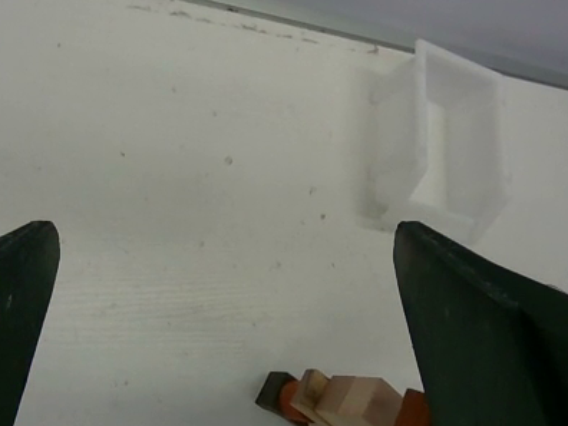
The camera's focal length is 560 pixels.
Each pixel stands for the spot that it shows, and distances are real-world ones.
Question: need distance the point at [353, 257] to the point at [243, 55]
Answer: Roughly 22.9 cm.

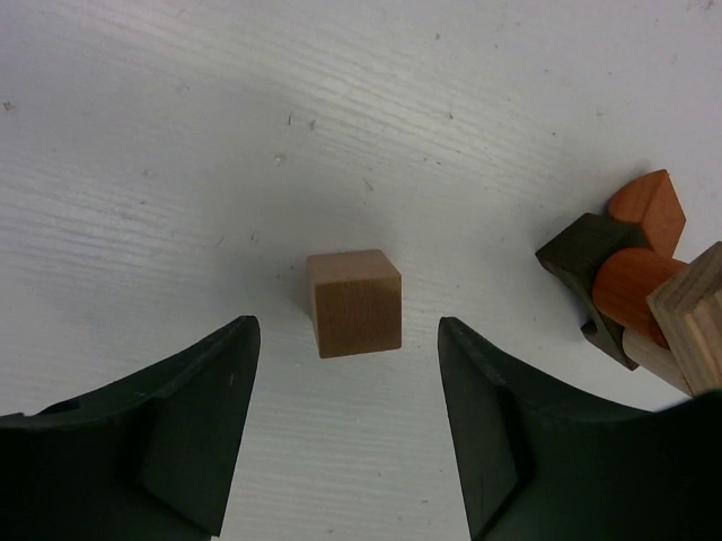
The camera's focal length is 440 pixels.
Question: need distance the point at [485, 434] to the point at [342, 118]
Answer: Roughly 11.8 cm.

